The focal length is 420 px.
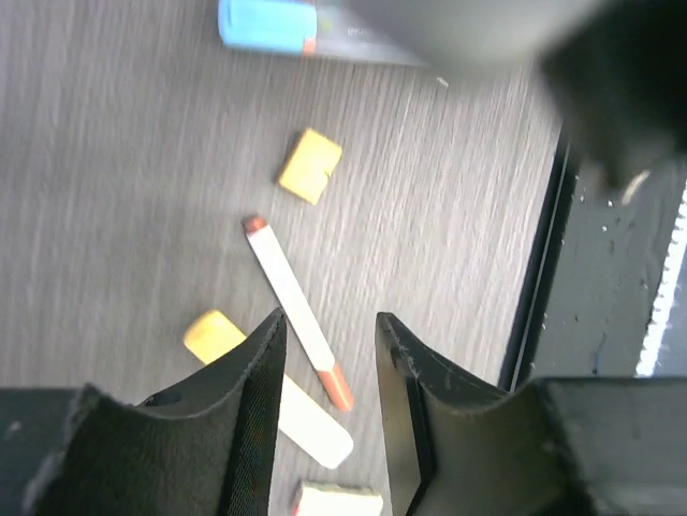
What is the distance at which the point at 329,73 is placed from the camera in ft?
0.739

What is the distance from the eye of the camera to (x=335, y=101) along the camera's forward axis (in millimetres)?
228

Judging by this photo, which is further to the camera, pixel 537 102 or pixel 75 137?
pixel 537 102

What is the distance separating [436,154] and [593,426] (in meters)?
0.236

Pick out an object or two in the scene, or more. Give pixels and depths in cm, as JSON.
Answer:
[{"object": "marker", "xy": [215, 333], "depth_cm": 21.2}, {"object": "pen", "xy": [295, 306], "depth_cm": 23.6}]

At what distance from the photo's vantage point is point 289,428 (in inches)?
9.48

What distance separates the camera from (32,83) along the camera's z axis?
183 mm

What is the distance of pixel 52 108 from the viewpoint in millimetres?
187

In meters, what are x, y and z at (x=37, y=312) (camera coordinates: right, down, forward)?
(-0.145, 0.024, 0.196)

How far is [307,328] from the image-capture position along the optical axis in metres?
0.240

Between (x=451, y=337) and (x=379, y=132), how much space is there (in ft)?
0.451

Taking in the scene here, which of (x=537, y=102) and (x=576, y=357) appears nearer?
(x=537, y=102)

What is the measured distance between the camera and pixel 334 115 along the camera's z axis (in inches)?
9.03

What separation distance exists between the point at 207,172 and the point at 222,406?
0.173m

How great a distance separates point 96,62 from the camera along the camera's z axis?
19.0cm

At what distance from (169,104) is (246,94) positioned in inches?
1.48

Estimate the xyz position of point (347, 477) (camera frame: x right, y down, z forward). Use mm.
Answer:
(2, 138, 266)

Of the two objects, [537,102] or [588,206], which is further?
[588,206]
